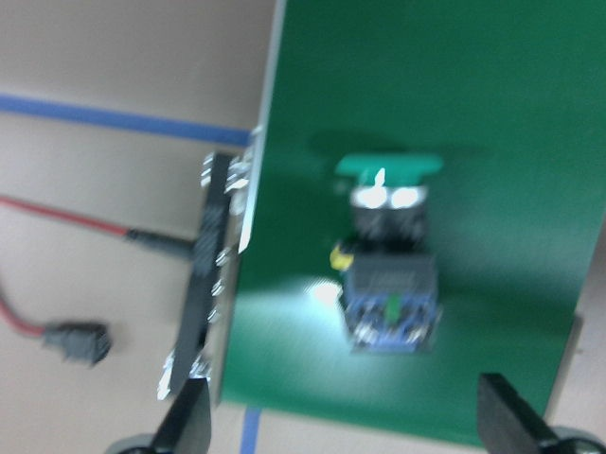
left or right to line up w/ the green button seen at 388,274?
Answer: right
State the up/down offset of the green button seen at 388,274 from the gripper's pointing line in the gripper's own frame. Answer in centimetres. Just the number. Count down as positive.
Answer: -3.7
